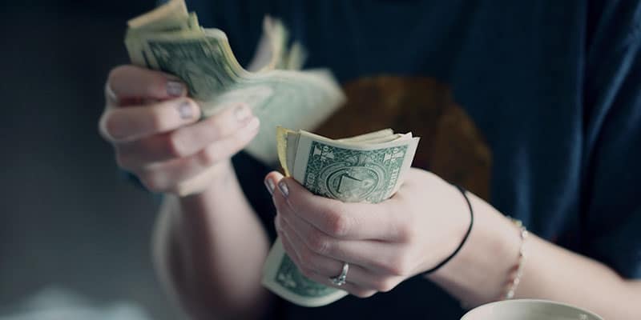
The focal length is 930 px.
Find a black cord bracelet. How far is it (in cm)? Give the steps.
Pixel: (464, 238)
Opposite edges: (430, 273), (470, 202)
Span in pixels = sqrt((470 - 430)^2 + (273 - 202)^2) = 81 px
Actual span: about 4.9 cm
Depth = focal length * actual span / span in pixels = 930 * 4.9 / 81 = 56.3 cm
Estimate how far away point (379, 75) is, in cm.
75.2
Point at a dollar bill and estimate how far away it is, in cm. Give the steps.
Pixel: (337, 182)
Opposite edges: (276, 294), (368, 134)
Span in pixels = sqrt((368 - 276)^2 + (294 - 134)^2) = 185 px
Actual span: about 9.7 cm
Depth = focal length * actual span / span in pixels = 930 * 9.7 / 185 = 48.8 cm
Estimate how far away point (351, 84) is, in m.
0.755
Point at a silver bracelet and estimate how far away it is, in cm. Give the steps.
Pixel: (519, 262)
Opposite edges: (510, 298), (522, 222)
Span in pixels = sqrt((522 - 510)^2 + (298 - 222)^2) = 77 px
Actual span: about 4.8 cm
Depth = focal length * actual span / span in pixels = 930 * 4.8 / 77 = 58.0 cm
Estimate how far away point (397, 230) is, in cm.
51.6
